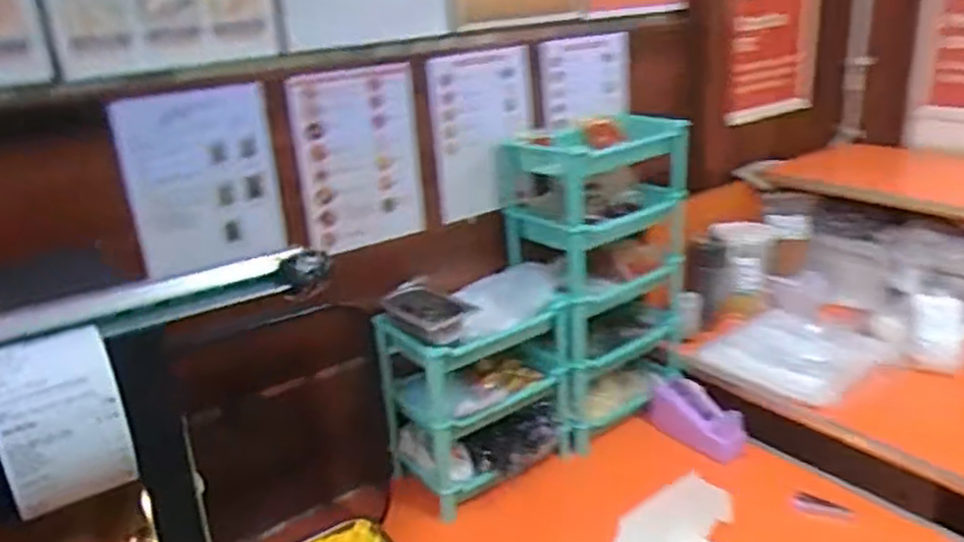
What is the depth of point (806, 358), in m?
1.484
